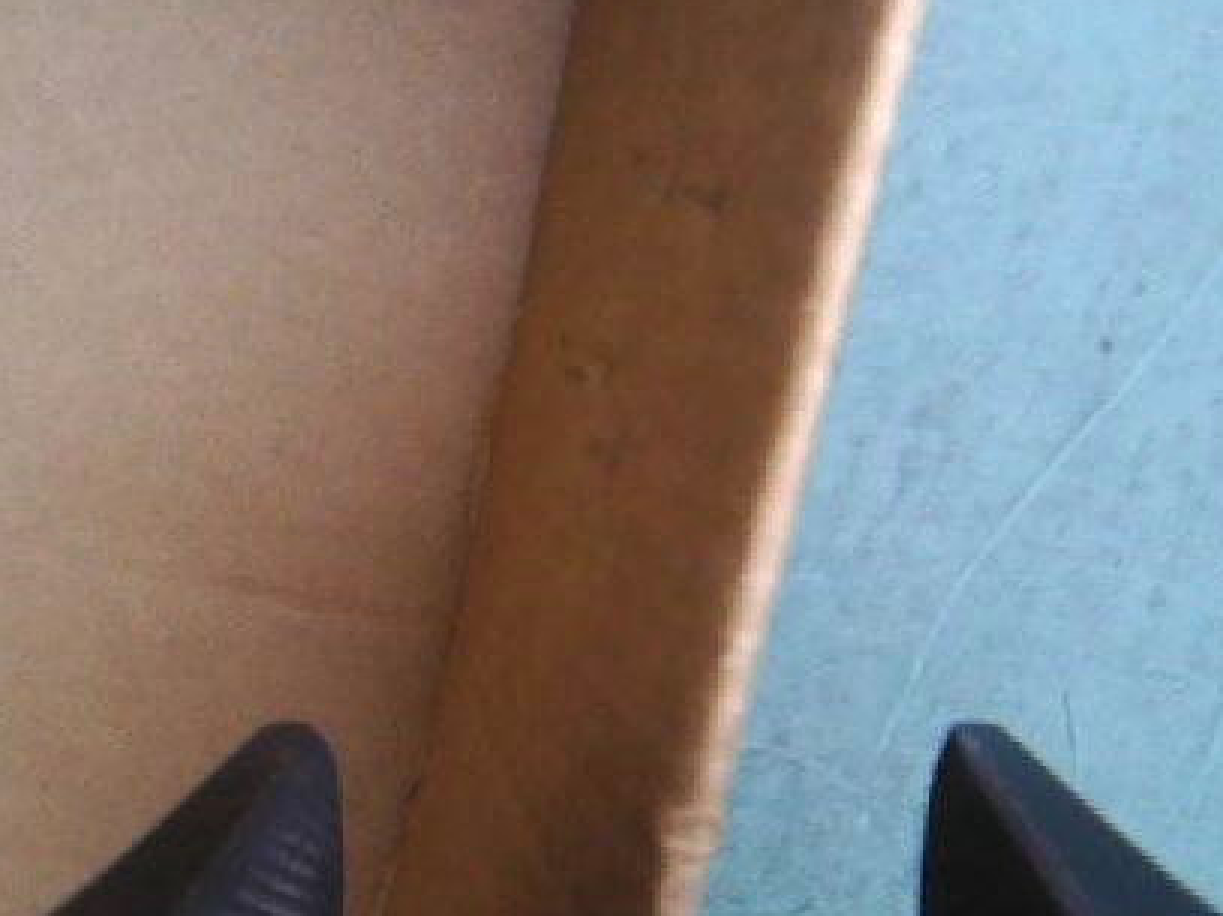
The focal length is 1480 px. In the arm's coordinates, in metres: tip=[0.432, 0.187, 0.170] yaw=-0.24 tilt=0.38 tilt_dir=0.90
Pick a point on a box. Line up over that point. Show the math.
Box: pixel (247, 277)
Going straight down, the gripper lands at: (626, 830)
Gap right in the picture ≈ -0.036 m
Gap up in the picture ≈ 0.051 m
Picture right, in the arm's axes = (cos(yaw), sin(yaw)) = (cos(-0.24), sin(-0.24)) = (0.971, -0.238)
Picture up, in the arm's axes = (-sin(yaw), cos(yaw)) = (0.238, 0.971)
Move = gap right × picture right + gap up × picture up = -0.036 × (0.971, -0.238) + 0.051 × (0.238, 0.971) = (-0.023, 0.058) m
Goal = tip + move = (0.432, 0.187) + (-0.023, 0.058) = (0.409, 0.245) m
Length of the move = √((-0.023)² + 0.058²) = 0.062 m
Lined up to begin with (within 0.02 m)? 0.062 ≥ 0.02, so no
